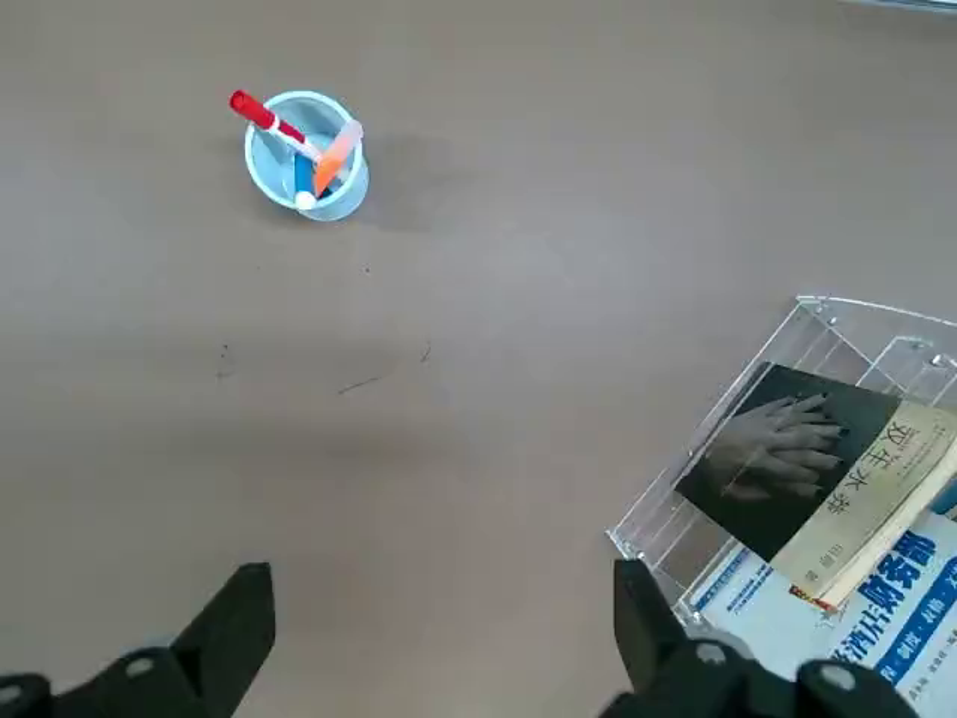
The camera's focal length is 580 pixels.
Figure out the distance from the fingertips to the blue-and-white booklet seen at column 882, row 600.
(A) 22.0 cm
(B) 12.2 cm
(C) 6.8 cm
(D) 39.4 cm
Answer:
D
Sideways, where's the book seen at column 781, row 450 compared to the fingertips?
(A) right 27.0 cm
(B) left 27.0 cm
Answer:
A
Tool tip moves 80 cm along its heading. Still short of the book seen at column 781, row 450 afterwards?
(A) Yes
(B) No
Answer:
B
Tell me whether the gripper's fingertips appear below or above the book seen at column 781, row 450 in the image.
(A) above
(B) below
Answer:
B
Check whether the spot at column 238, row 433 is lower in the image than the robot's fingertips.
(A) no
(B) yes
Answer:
A
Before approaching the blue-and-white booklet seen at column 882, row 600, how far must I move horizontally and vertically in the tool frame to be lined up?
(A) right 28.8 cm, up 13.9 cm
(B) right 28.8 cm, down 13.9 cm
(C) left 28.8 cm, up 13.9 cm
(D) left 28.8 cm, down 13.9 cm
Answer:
B
